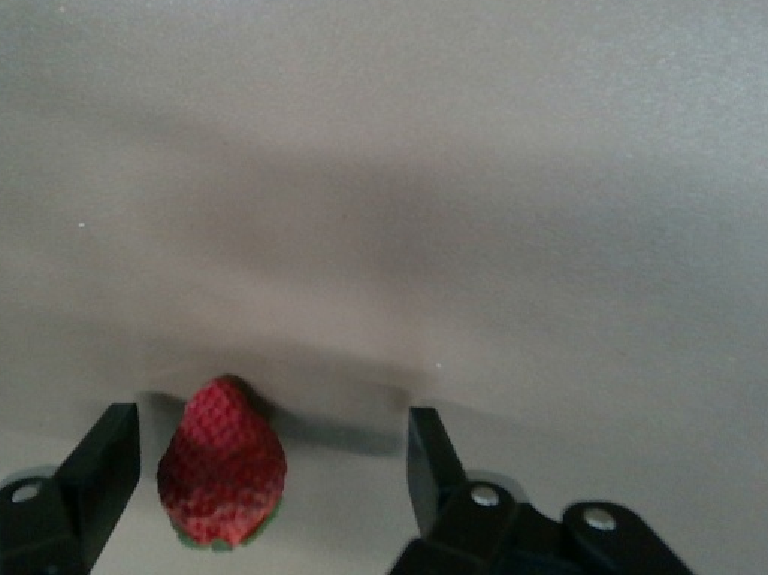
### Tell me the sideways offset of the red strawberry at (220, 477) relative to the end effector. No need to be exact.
left: 12 millimeters

